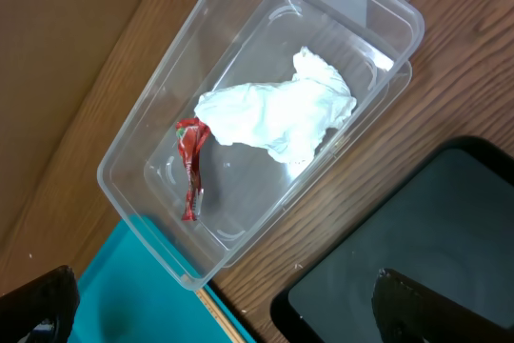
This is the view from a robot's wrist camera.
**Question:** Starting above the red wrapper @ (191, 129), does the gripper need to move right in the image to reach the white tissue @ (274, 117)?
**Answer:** yes

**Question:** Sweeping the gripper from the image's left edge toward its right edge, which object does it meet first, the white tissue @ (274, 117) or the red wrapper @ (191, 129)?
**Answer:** the red wrapper

